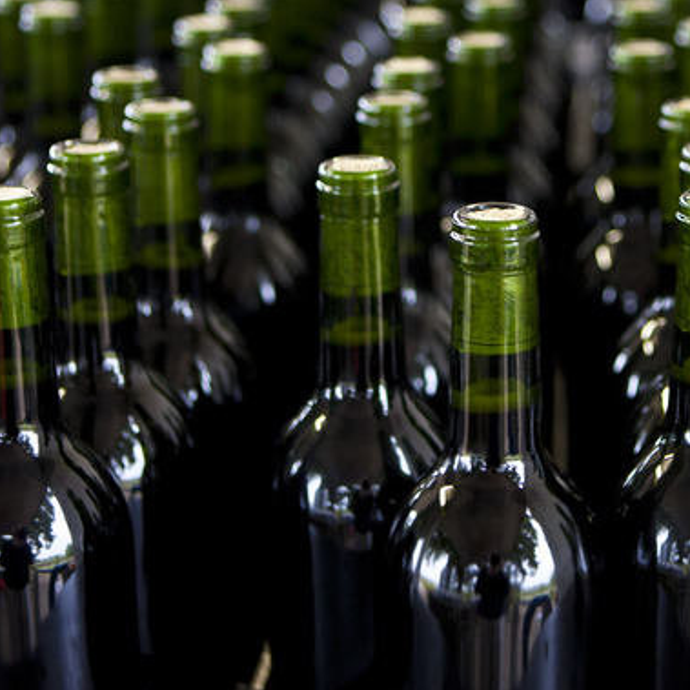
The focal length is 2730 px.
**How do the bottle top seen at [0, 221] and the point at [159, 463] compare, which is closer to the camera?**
The bottle top seen at [0, 221] is closest.

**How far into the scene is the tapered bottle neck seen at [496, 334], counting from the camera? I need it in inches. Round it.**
Close to 36 in.

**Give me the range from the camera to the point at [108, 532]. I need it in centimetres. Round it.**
About 99 cm.

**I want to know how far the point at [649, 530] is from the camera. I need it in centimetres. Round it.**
Its depth is about 98 cm.

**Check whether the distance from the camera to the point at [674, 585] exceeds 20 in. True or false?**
true

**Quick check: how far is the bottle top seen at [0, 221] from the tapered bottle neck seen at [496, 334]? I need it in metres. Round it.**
approx 0.17 m

